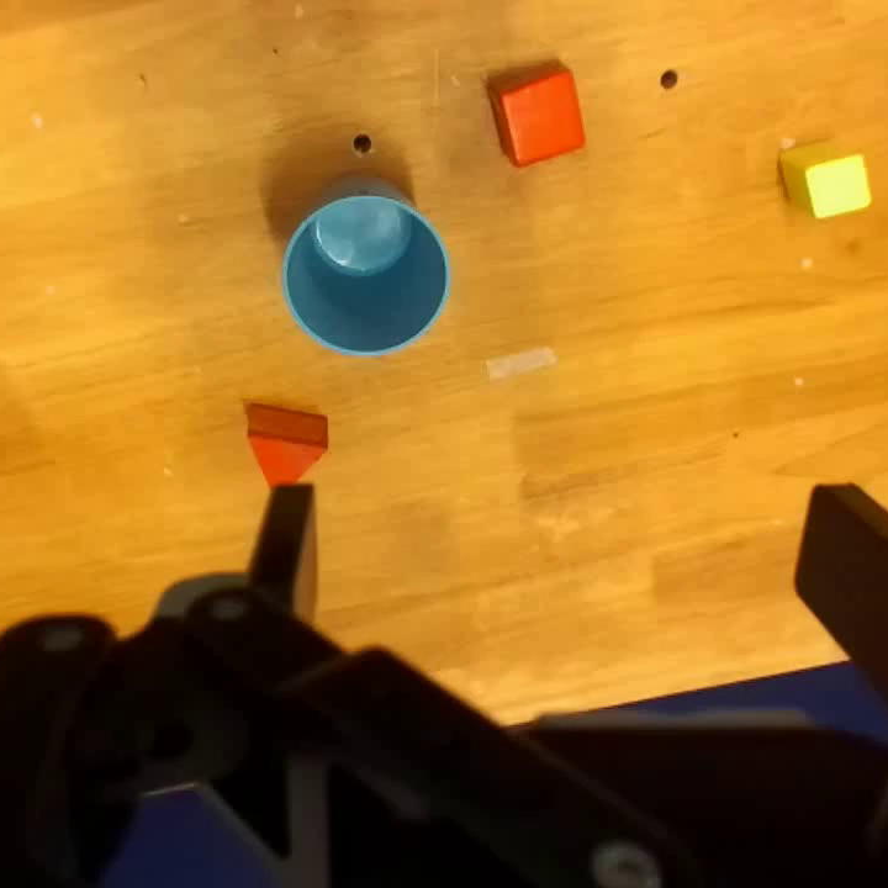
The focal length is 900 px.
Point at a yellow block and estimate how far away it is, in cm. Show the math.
Pixel: (825, 174)
Edge pixels: (816, 143), (834, 215)
Apparent span = sqrt((834 - 816)**2 + (215 - 143)**2) = 74 px
Physical span ~ 4.3 cm
Depth = focal length * physical span / apparent span = 900 * 4.3 / 74 = 52.3 cm
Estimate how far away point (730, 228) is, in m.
0.534
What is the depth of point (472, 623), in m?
0.669
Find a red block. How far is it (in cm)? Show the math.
Pixel: (540, 133)
Edge pixels: (528, 73), (549, 158)
Apparent span = sqrt((549 - 528)**2 + (158 - 73)**2) = 88 px
Physical span ~ 4.3 cm
Depth = focal length * physical span / apparent span = 900 * 4.3 / 88 = 44.0 cm
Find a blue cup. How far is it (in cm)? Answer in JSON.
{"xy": [365, 275], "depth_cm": 52.2}
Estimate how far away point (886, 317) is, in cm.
56.8
